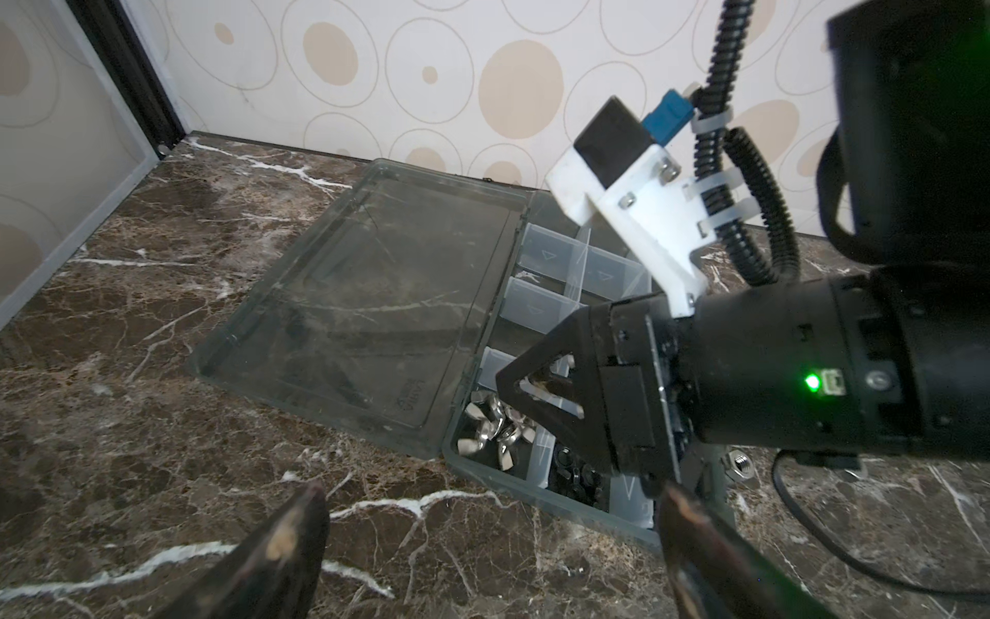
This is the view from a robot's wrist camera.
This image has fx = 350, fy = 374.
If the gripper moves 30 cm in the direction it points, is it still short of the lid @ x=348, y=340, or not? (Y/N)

N

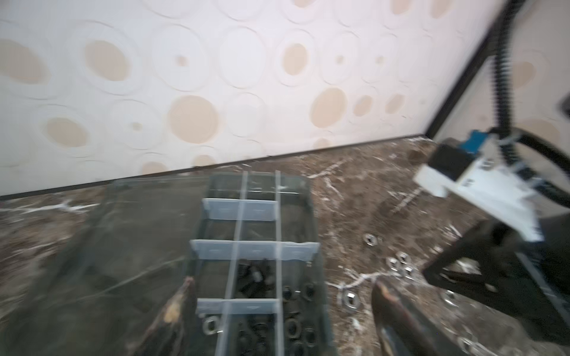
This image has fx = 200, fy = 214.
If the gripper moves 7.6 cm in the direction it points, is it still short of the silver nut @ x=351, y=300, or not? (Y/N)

Y

